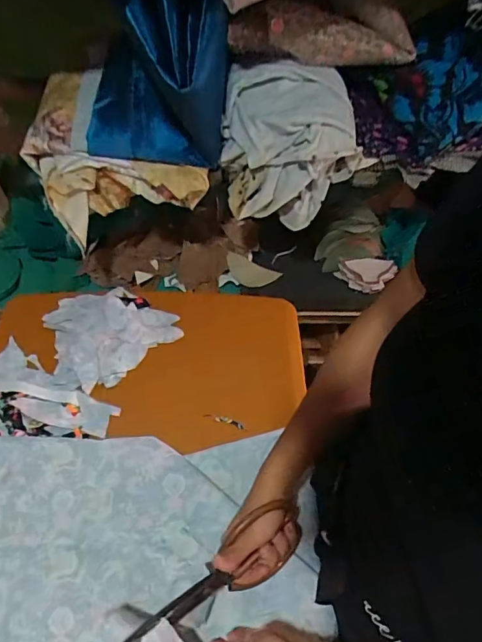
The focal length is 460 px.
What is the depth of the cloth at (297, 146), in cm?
66.0
